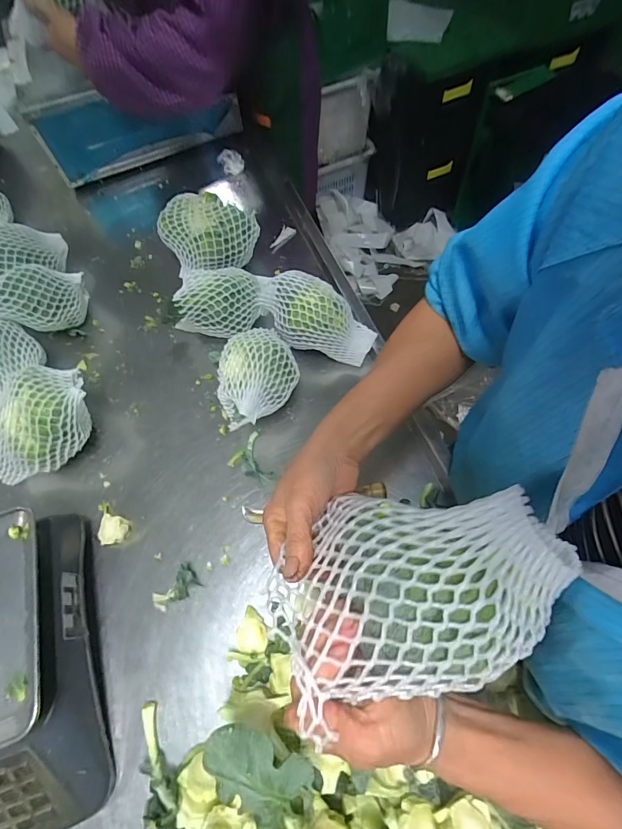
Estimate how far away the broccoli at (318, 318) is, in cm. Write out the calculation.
Endpoints: (271, 277), (361, 366)
True span: about 20.6 cm
Span in the image = sqrt((361 - 271)^2 + (366 - 277)^2) = 127 px
Focal length: about 400 px
Distance = focal length * true span / span in the image = 400 * 20.6 / 127 = 64.9 cm
